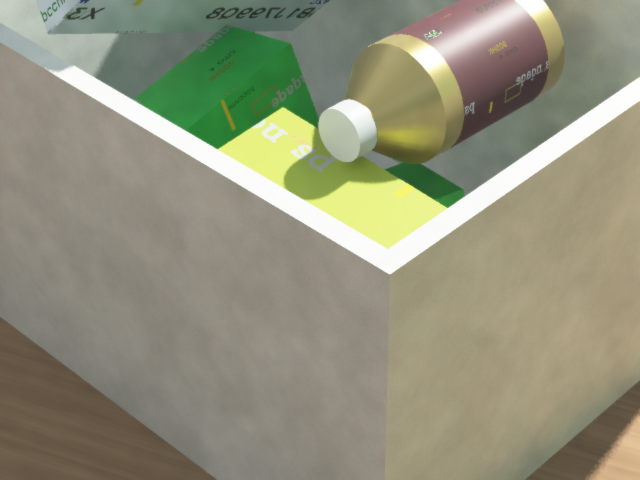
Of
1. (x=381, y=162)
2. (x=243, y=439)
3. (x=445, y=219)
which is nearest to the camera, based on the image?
(x=445, y=219)

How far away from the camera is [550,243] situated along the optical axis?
77.2 centimetres

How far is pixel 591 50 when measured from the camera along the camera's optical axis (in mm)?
928

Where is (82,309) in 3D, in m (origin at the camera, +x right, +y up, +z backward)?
(-0.135, -0.039, -0.900)

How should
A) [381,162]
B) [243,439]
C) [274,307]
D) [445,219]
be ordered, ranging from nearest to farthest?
[445,219] < [274,307] < [243,439] < [381,162]

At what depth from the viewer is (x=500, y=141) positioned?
1.02 metres

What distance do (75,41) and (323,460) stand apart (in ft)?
1.22

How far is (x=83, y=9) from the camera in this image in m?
0.90

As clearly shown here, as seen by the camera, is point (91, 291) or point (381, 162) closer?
point (91, 291)

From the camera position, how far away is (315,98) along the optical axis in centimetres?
113.8

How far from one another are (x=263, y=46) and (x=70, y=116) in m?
0.19

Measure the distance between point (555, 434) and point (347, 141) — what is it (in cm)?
20.6

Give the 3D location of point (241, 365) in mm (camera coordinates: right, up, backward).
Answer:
(-40, -63, -800)

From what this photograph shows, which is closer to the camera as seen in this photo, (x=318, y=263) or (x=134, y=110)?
(x=318, y=263)

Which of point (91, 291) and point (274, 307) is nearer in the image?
point (274, 307)

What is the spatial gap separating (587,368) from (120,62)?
38.9 cm

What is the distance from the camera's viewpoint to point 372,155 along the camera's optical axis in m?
1.11

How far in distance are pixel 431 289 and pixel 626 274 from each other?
18.9cm

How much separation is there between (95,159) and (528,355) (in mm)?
243

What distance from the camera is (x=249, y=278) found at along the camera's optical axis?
0.76 metres

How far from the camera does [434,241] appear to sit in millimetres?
691

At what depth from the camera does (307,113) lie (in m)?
0.98

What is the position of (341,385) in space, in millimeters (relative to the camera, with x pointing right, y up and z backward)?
(10, -68, -742)
